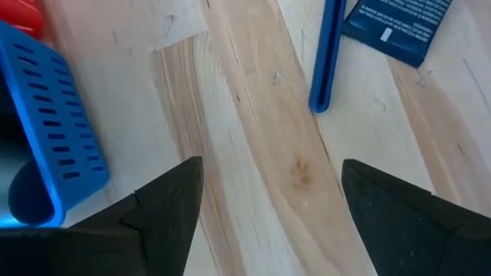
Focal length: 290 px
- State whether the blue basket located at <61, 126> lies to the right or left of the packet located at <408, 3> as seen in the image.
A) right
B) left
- B
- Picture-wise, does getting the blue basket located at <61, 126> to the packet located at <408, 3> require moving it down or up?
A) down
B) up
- B
